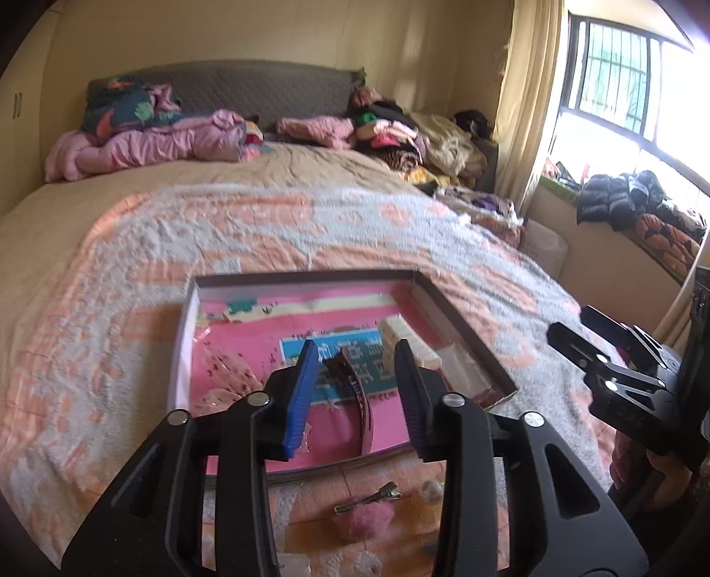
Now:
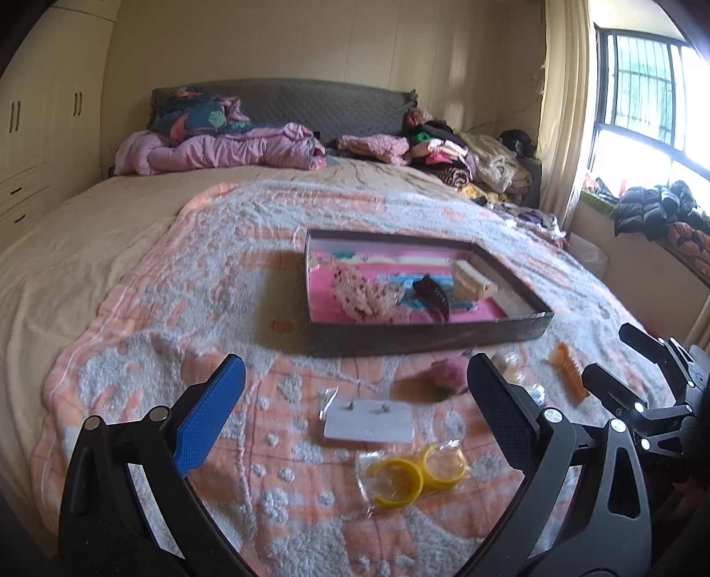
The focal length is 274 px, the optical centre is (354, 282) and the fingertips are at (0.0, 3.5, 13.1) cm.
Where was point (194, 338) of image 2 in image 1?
[77, 459]
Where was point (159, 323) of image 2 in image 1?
[52, 426]
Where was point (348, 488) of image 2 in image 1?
out of view
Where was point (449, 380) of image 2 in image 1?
[355, 537]
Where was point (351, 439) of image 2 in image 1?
out of view
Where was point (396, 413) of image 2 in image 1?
[292, 570]
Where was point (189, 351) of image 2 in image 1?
[73, 482]
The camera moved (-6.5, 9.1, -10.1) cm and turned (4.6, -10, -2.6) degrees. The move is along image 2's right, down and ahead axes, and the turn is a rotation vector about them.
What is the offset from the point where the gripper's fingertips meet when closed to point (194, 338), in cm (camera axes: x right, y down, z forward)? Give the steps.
Same point in image 1: (77, 459)
Lens distortion: too large to triangulate
Depth by eye ≈ 21.8 cm
Right of the camera ≈ -14.7 cm
Down from the camera ≈ 5.2 cm
From the fingertips = (right, down, depth) − fingertips = (-14.7, 5.2, 21.8) − (0.0, 3.5, 13.1) = (-14.7, 1.7, 8.7) cm
If I closed now, would that point be between the fingertips? no
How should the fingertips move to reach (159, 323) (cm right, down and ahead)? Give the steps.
Same point in image 1: (52, 426)
Lens distortion: too large to triangulate
Depth by eye ≈ 24.2 cm
Right of the camera ≈ -21.2 cm
Down from the camera ≈ 4.5 cm
From the fingertips = (right, down, depth) − fingertips = (-21.2, 4.5, 24.2) − (0.0, 3.5, 13.1) = (-21.2, 1.0, 11.1) cm
If I closed now, would that point be between the fingertips? no
